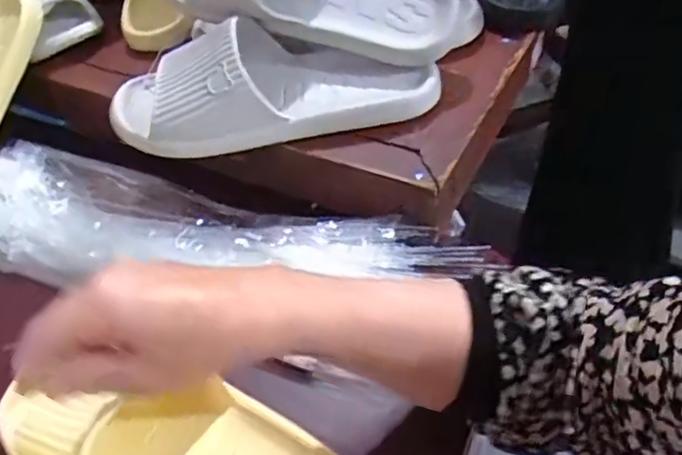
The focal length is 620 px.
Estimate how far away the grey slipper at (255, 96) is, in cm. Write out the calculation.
Edges: (110, 125), (435, 65)
True span across the line of sight ~ 28.1 cm
Span in pixels = sqrt((435 - 110)**2 + (125 - 65)**2) = 330 px
Distance from the camera = focal length * true span / span in pixels = 620 * 28.1 / 330 = 52.8 cm
